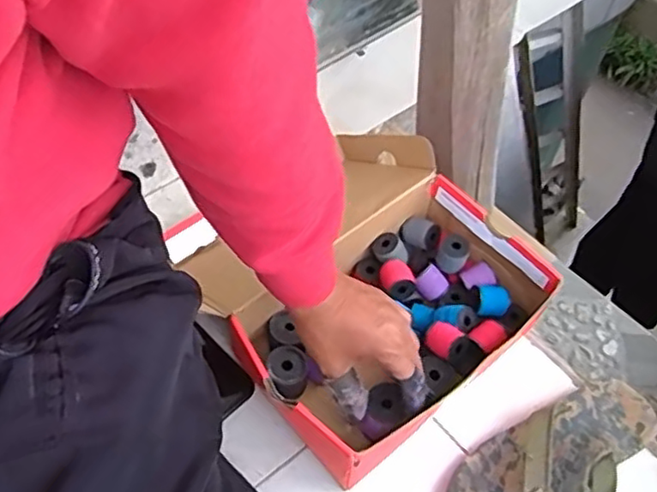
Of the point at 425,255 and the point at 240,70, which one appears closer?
the point at 240,70

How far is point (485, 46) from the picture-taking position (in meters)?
0.77

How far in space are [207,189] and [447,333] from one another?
0.36 m

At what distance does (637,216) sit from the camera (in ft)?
6.01

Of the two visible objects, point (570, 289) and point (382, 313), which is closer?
point (382, 313)

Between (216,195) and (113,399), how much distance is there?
0.558 feet

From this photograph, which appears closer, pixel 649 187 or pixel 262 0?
pixel 262 0

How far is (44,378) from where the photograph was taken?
30.4 centimetres

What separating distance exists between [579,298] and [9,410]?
895 millimetres

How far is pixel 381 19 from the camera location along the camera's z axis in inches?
40.40

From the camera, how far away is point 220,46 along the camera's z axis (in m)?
0.28

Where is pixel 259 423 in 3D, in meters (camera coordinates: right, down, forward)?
(-0.074, 0.190, 0.701)

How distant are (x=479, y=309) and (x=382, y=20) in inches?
20.68

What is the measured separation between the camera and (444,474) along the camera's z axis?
0.69 meters

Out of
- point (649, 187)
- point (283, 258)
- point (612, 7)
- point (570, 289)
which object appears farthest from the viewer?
point (612, 7)

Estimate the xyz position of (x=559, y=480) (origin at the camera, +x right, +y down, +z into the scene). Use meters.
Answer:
(0.231, 0.235, 0.655)

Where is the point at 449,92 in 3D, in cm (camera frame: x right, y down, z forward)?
(15.1, -19.2, 81.4)

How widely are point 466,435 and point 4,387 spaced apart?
520mm

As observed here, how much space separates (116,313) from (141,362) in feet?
0.12

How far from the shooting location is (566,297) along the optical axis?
3.340 feet

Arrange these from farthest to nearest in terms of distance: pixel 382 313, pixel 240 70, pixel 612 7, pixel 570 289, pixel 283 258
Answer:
pixel 612 7
pixel 570 289
pixel 382 313
pixel 283 258
pixel 240 70

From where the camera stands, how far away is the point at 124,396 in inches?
12.00

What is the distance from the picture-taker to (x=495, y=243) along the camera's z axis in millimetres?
757
